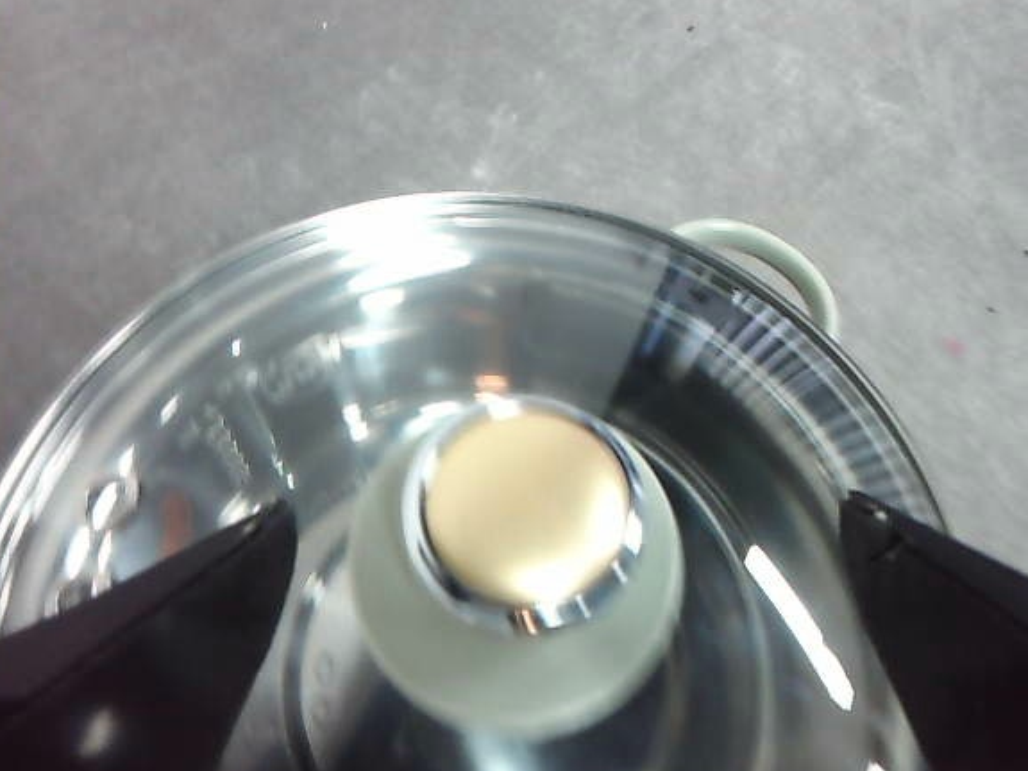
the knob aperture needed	7 centimeters
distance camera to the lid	28 centimeters
